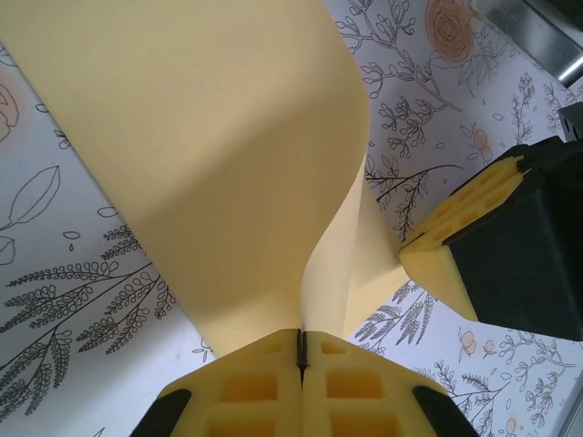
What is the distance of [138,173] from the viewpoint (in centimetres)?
12.2

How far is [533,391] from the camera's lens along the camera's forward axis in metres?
0.23

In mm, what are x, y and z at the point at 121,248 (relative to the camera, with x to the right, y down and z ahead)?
(-58, 10, 119)

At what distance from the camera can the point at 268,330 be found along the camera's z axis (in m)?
0.14

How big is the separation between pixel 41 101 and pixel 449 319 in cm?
20.4

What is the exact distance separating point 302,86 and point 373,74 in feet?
0.14

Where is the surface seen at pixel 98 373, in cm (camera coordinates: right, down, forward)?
(-6.4, 5.0, 11.4)

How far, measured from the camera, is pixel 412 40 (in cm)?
18.5

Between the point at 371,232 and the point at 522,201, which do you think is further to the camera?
the point at 371,232

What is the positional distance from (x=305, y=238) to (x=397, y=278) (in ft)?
0.18

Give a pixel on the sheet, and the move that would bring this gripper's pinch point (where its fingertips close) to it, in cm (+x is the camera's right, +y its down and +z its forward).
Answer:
(210, 164), offset (-3.3, -5.5, 4.0)

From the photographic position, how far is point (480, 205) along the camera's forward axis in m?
0.13

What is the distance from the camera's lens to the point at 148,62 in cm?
12.4

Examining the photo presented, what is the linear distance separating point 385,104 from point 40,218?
152mm

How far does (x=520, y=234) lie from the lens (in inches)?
4.56

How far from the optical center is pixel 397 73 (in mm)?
180

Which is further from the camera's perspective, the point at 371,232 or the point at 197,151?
the point at 371,232

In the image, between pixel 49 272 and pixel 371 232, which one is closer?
pixel 49 272
